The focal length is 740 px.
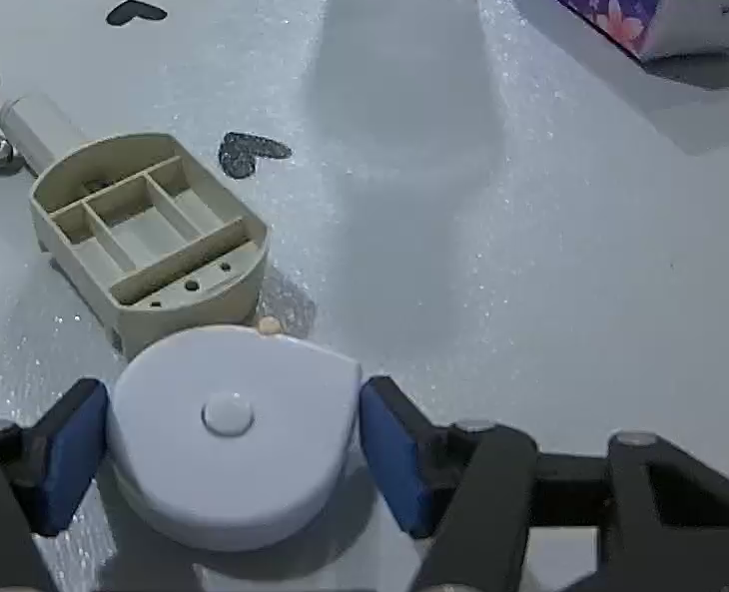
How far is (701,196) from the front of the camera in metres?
0.26

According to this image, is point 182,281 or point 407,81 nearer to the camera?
point 182,281

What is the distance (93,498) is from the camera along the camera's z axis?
0.15m

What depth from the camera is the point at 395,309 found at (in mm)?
206

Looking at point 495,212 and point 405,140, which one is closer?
point 495,212

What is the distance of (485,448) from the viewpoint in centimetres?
9.2

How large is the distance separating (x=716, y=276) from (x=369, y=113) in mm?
139

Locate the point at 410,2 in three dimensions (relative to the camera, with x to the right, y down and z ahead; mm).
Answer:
(25, -140, 340)

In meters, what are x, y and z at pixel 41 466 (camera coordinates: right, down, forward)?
(-0.044, 0.025, 0.095)

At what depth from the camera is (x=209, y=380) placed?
0.517ft

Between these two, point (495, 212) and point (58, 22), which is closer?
point (495, 212)

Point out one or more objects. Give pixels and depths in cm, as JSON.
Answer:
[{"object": "round white tape measure", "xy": [230, 441], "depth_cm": 15.1}, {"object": "beige compartment tray", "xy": [150, 232], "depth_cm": 19.2}]

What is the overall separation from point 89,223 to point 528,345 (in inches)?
4.90

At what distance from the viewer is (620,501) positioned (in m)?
0.08

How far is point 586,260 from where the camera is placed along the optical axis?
0.23 metres

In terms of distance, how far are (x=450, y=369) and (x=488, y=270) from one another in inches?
1.61

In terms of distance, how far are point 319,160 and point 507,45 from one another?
0.428 feet

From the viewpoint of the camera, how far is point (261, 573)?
150 mm
